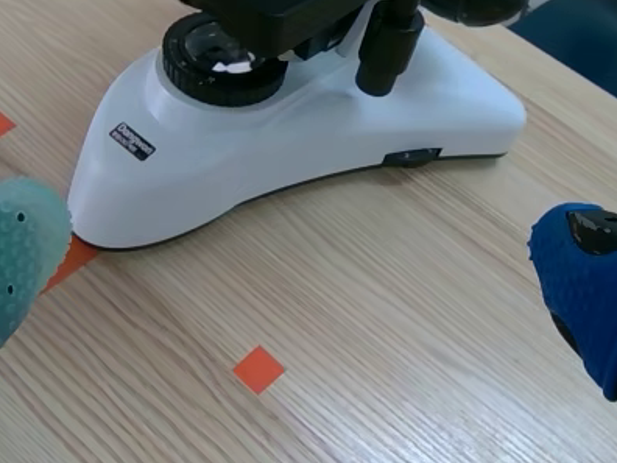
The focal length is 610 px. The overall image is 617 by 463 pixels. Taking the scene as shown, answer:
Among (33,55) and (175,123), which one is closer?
(175,123)

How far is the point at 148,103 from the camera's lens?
310 mm

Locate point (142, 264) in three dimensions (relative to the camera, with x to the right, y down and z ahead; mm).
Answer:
(-88, 17, 329)

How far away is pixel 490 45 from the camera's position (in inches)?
19.89

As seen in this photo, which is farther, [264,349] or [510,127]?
[510,127]

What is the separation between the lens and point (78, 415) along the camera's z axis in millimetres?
280

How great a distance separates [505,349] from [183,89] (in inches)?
8.86

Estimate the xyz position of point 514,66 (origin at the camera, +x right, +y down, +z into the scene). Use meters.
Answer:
(0.173, -0.138, 0.495)

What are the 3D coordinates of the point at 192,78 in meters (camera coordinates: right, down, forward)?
(-0.056, -0.075, 0.298)

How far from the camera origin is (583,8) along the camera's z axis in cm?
110.9

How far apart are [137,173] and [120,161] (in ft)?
0.04

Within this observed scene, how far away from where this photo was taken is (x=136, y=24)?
17.20 inches

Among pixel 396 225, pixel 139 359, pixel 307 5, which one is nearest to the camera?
pixel 307 5

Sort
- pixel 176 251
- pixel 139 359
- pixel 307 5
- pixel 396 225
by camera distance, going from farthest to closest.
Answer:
pixel 396 225, pixel 176 251, pixel 139 359, pixel 307 5

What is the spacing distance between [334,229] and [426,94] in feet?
0.33

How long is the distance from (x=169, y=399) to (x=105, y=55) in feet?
0.80

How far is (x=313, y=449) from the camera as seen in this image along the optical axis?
29.1cm

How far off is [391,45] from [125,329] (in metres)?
0.19

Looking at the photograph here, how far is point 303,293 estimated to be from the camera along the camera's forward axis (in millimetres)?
337

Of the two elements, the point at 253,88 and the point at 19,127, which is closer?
the point at 253,88

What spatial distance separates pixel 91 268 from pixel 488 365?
0.22 metres

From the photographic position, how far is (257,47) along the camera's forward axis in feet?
0.65

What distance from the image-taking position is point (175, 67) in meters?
0.30
